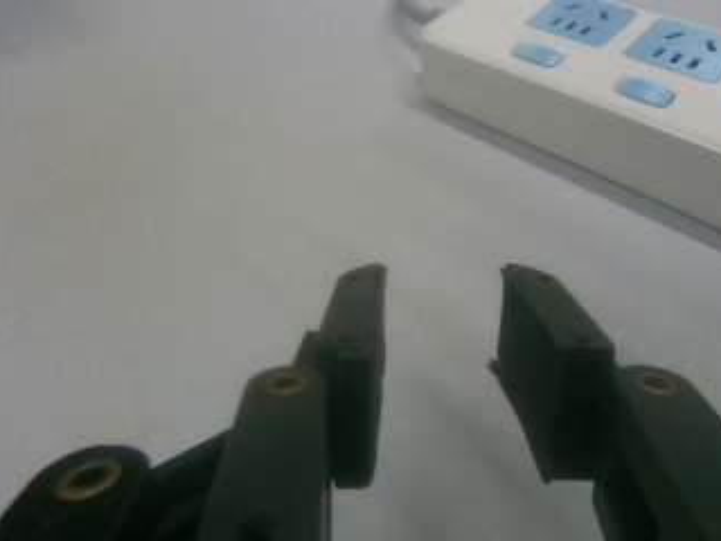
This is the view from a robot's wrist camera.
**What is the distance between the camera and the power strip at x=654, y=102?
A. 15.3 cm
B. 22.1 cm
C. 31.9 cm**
A. 15.3 cm

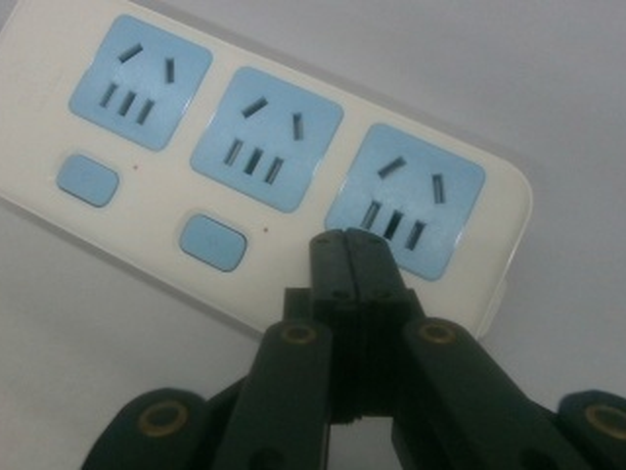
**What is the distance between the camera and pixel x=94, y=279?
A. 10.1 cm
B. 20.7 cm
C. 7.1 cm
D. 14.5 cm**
D. 14.5 cm

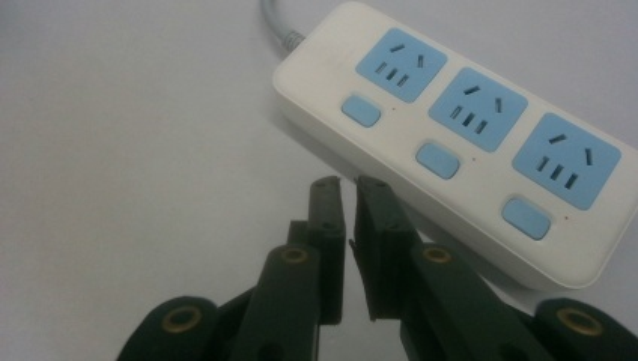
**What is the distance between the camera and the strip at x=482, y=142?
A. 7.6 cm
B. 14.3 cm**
B. 14.3 cm

